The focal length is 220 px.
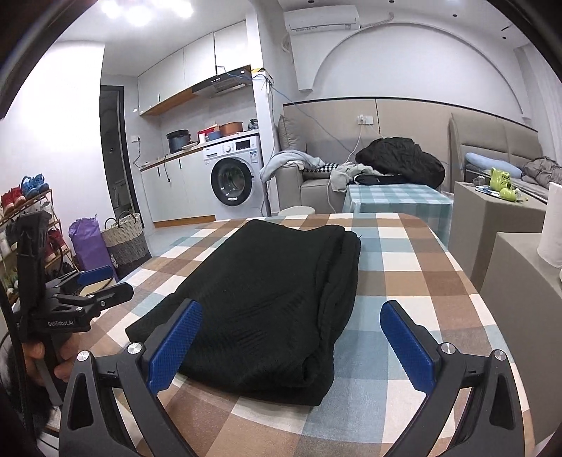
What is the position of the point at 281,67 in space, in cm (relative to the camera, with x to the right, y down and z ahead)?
(-10.4, -205.8, 192.8)

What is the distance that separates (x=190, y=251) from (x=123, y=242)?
1.226 metres

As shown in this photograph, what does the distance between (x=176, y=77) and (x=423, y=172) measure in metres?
2.950

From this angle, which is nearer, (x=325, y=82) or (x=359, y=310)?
(x=359, y=310)

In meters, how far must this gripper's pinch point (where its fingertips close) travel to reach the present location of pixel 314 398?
0.101

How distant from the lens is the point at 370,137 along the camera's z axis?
2161 mm

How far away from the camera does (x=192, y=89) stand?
1913 mm

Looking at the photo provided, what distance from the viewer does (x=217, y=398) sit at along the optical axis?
0.528ft

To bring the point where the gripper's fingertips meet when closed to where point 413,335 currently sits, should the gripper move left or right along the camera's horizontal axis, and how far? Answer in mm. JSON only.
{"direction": "right", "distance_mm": 52}

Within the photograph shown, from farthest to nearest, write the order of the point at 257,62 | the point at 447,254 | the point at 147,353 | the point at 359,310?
1. the point at 257,62
2. the point at 447,254
3. the point at 359,310
4. the point at 147,353

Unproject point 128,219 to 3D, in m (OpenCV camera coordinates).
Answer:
(-1.229, -0.173, 1.282)

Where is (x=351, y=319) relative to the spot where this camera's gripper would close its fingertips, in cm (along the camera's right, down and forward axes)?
(7.5, 6.0, 12.2)

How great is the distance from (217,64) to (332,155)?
1.748 meters

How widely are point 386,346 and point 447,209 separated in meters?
1.086

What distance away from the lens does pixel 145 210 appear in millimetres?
2560

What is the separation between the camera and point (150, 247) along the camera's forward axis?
1.996 metres

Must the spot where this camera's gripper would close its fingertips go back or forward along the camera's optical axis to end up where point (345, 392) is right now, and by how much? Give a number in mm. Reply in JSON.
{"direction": "forward", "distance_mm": 31}

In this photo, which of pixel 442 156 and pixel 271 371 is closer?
pixel 271 371

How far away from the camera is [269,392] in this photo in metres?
0.156

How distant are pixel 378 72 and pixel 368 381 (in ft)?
9.471

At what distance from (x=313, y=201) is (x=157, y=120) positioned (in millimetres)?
2795

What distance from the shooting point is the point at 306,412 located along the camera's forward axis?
0.145m

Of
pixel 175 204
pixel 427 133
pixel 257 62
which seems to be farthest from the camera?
pixel 175 204

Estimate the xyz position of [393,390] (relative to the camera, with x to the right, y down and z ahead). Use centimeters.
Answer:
(9.6, 13.8, 14.9)

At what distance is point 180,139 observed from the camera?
213.8 centimetres

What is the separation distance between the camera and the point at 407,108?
6.297 ft

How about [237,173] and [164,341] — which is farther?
[237,173]
